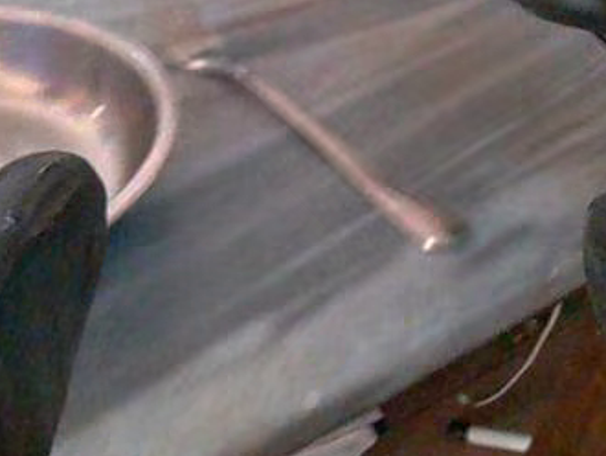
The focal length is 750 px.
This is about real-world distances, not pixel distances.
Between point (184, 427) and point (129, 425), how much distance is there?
1.2 cm

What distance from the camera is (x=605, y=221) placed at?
0.10 meters

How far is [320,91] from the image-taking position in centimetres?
29.3

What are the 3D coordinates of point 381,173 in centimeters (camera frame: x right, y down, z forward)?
(2.6, -1.9, 25.1)

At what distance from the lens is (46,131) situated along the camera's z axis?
9.46 inches

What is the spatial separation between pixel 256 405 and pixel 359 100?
0.488 feet

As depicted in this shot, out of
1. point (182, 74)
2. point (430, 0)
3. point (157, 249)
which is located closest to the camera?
point (157, 249)

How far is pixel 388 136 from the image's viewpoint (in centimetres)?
27.0

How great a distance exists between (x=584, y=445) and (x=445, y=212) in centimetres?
38.6

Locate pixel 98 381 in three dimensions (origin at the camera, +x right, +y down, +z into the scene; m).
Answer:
(-0.048, 0.036, 0.178)

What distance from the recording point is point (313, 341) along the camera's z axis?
0.19 m

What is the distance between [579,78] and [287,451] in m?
0.22

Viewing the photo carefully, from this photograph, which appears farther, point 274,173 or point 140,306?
point 274,173

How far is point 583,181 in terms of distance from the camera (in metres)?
0.26

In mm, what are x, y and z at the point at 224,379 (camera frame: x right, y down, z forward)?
(-19, 36, 182)

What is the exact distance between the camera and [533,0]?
22.9cm

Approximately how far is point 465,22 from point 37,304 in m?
0.32

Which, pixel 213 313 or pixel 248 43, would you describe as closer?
pixel 213 313

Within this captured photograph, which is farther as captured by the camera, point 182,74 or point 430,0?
point 430,0

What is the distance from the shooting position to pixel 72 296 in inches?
3.57

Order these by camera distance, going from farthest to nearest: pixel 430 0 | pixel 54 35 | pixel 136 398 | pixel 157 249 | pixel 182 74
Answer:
pixel 430 0 → pixel 182 74 → pixel 54 35 → pixel 157 249 → pixel 136 398

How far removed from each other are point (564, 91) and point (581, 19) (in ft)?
0.31

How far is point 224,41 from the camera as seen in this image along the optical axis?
32.3 cm
